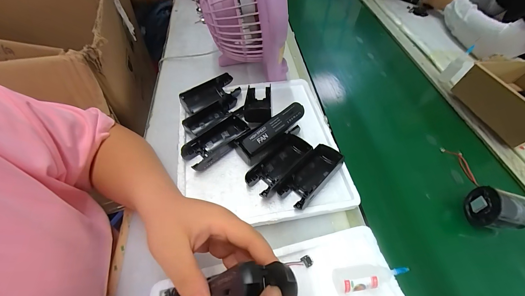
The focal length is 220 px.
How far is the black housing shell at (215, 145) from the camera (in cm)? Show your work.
Edges: (185, 160), (241, 119)
Physical span ≈ 11.1 cm
Span in pixels = √((241 − 185)² + (160 − 119)²) = 69 px
Distance = focal length × physical span / span in pixels = 220 × 11.1 / 69 = 35.4 cm
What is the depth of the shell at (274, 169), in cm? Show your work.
Edges: (306, 142), (259, 195)
Physical span ≈ 10.7 cm
Span in pixels = √((306 − 259)² + (195 − 142)²) = 71 px
Distance = focal length × physical span / span in pixels = 220 × 10.7 / 71 = 33.2 cm
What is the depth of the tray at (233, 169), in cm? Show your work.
Edges: (177, 179), (352, 180)
Physical span ≈ 28.5 cm
Span in pixels = √((352 − 177)² + (180 − 179)²) = 175 px
Distance = focal length × physical span / span in pixels = 220 × 28.5 / 175 = 35.8 cm
